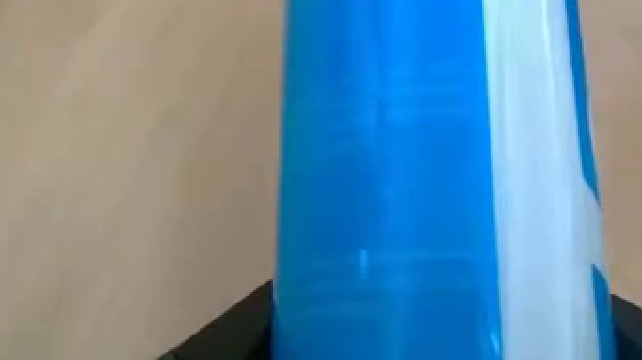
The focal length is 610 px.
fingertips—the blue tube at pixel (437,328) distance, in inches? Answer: about 1.7 in
